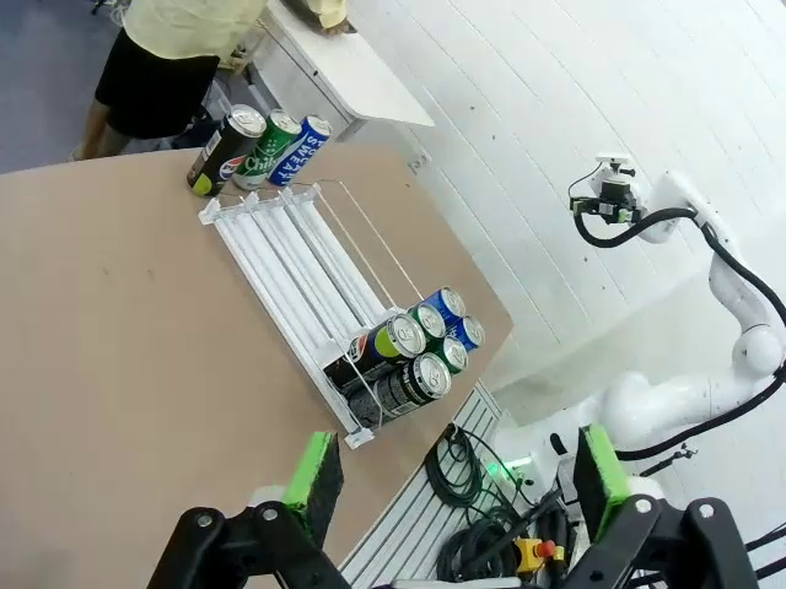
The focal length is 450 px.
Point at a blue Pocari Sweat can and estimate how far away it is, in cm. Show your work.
Location: (446, 300)
Endpoints: (435, 292), (460, 318)
Apparent span = √((460 − 435)² + (318 − 292)²) = 36 px
True span ≈ 5.1 cm
Distance from the camera = focal length × true span / apparent span = 450 × 5.1 / 36 = 63.8 cm
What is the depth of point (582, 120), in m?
1.76
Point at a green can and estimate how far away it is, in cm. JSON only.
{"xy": [283, 131], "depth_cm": 57.2}
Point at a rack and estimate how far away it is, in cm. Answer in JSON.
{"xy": [321, 297], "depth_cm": 64.9}
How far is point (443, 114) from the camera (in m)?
2.05
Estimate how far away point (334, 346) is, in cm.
57.6
